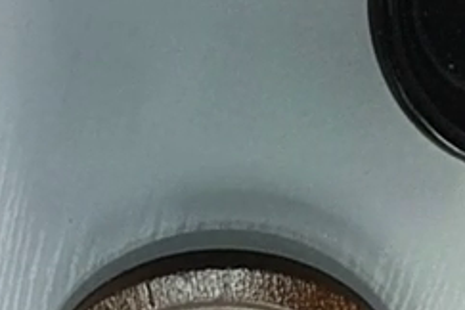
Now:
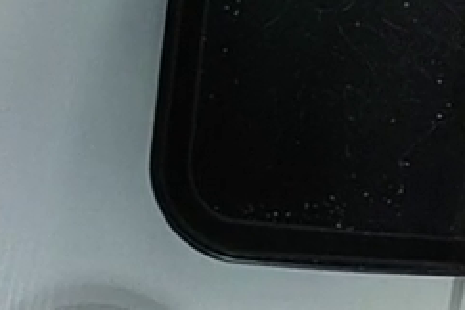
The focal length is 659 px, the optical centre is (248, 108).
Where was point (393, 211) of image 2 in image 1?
out of view
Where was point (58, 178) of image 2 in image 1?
[180, 5]
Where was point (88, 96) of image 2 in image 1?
out of view
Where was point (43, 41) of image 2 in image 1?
out of view
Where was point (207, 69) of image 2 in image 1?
out of view
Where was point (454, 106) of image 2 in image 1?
out of view
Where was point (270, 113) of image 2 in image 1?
out of view
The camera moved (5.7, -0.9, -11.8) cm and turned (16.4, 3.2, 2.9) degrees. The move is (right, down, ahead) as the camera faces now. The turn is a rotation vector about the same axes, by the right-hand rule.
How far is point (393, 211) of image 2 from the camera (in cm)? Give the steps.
In image 1: out of view, so can't triangulate
Depth ≈ 28.7 cm
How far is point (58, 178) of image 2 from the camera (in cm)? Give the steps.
In image 1: (180, 5)
Lens distortion: too large to triangulate
Depth ≈ 27.6 cm
